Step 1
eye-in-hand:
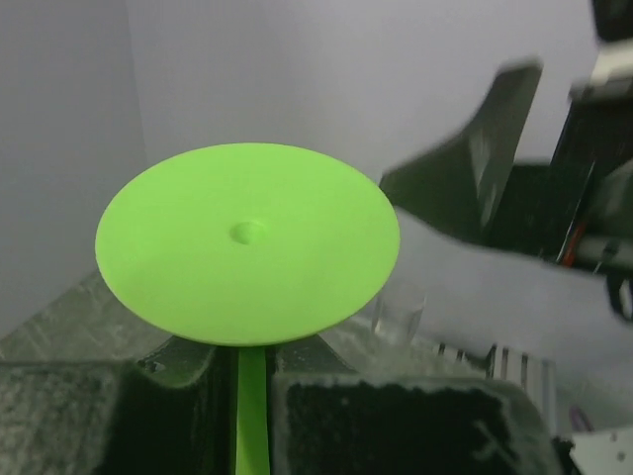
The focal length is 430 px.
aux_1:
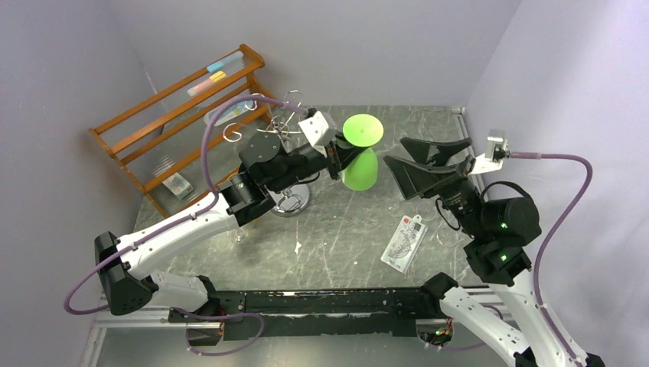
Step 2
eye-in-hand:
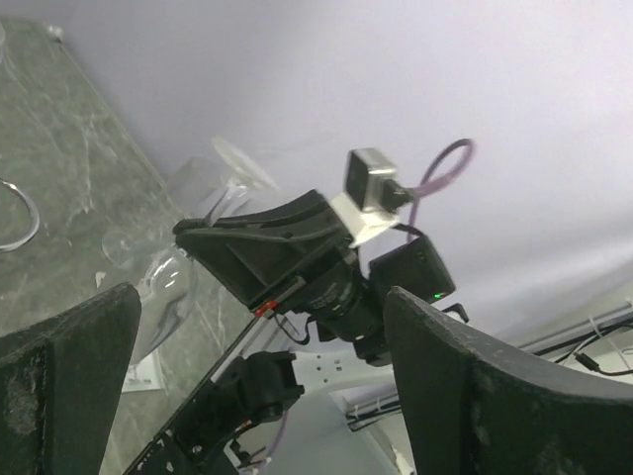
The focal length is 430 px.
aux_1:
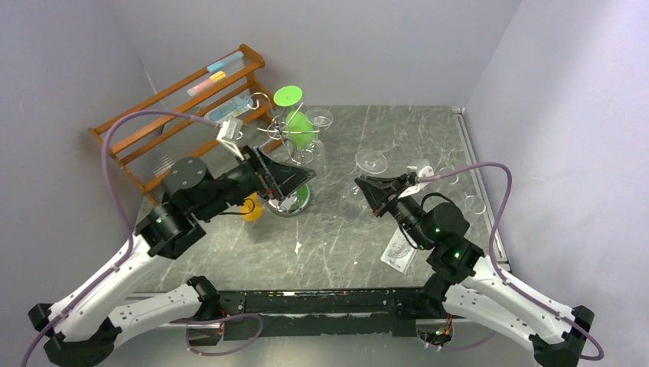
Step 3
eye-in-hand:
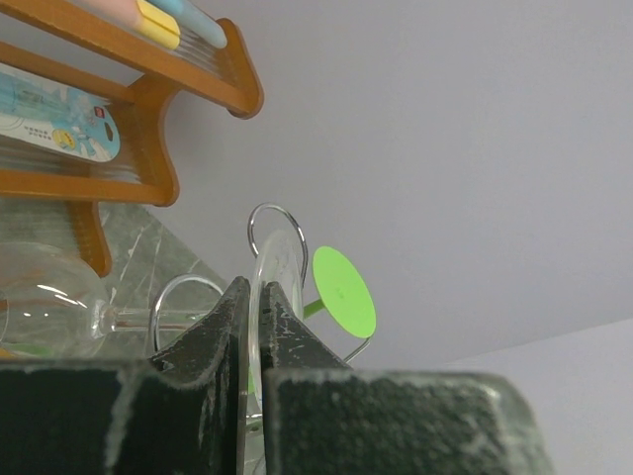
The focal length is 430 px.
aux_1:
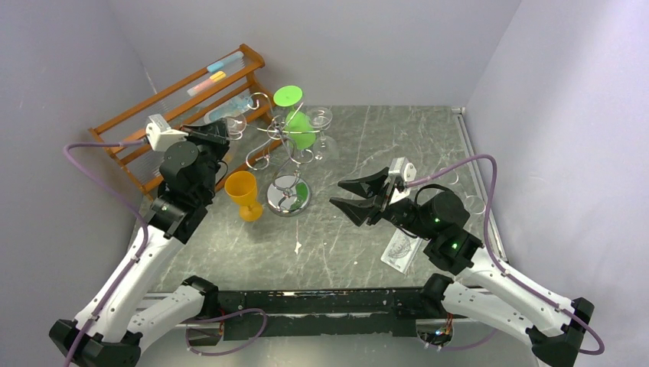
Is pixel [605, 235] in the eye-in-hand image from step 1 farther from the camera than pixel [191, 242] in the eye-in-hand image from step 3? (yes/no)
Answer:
No
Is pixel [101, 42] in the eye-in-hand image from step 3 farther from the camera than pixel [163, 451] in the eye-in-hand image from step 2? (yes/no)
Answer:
No
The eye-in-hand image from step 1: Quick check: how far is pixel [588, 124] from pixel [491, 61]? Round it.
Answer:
36 cm
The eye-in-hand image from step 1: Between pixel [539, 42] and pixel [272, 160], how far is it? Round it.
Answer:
50 cm
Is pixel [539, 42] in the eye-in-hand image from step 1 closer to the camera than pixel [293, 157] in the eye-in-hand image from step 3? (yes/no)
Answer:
Yes
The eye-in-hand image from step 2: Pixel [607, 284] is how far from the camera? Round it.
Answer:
76 cm
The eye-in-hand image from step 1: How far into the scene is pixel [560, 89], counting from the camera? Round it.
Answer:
52 cm
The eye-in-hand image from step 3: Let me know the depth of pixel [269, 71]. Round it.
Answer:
53 cm
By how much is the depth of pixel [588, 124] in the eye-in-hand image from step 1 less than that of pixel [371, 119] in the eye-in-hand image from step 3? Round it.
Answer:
36 cm
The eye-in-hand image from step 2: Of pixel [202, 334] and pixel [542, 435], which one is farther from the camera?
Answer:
Pixel [202, 334]
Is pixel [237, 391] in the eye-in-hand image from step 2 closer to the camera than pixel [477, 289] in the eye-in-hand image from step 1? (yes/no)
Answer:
Yes
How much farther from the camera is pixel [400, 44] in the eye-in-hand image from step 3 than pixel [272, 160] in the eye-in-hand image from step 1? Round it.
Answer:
38 cm
